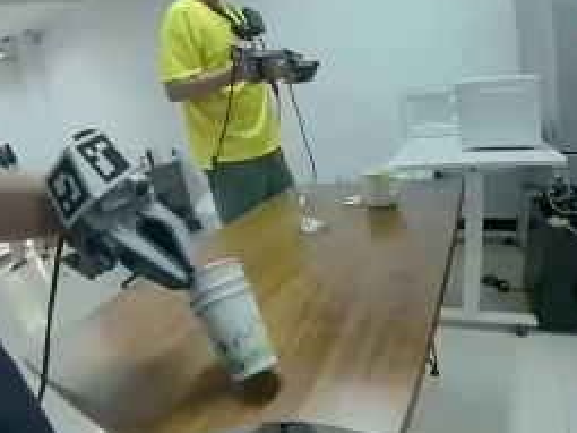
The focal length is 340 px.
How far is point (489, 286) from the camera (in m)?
1.620
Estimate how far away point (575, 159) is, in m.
1.241
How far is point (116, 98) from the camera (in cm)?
326.1
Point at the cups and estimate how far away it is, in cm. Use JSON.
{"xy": [234, 320], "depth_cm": 35.5}
